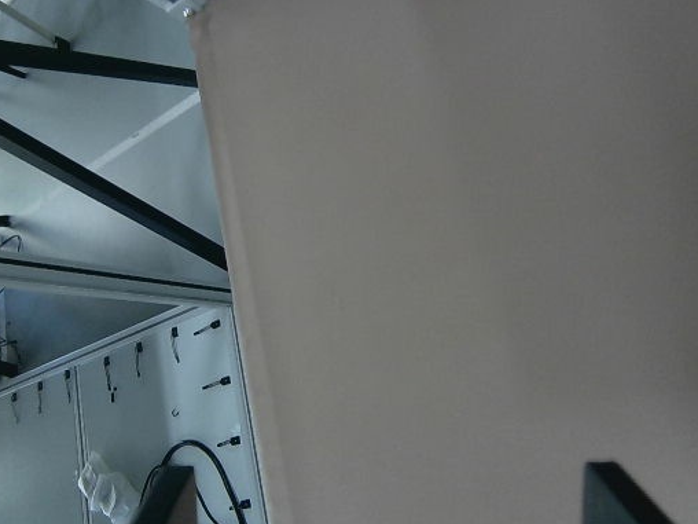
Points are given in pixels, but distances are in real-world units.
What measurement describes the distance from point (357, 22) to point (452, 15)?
74 mm

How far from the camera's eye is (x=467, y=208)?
0.412 meters

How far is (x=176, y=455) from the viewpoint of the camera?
1.371 metres

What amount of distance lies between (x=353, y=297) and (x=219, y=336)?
3.157ft

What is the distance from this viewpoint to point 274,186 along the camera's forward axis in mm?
486

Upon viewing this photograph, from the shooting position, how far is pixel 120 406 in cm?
148.4

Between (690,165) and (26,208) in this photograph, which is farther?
(26,208)

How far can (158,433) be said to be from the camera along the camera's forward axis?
55.33 inches

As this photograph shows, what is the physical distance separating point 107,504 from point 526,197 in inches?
53.33

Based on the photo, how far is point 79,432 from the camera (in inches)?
60.72

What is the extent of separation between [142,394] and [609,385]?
1279 millimetres

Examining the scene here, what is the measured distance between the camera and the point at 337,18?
47.6 centimetres

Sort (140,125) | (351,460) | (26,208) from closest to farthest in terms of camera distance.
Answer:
1. (351,460)
2. (140,125)
3. (26,208)

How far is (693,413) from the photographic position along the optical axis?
1.083ft

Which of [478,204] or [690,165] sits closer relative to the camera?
[690,165]

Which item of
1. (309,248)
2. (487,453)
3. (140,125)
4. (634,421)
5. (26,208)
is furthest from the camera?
(26,208)

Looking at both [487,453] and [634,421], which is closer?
[634,421]

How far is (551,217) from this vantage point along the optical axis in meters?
0.385

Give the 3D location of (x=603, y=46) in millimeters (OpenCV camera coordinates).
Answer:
(153, -129, 382)

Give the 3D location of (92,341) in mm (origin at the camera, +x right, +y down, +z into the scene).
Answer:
(-651, 202, 1619)

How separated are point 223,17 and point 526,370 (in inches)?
14.80

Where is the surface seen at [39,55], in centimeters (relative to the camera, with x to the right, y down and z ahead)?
(-56.1, -37.4, 113.7)

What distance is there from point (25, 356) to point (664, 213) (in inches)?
70.94
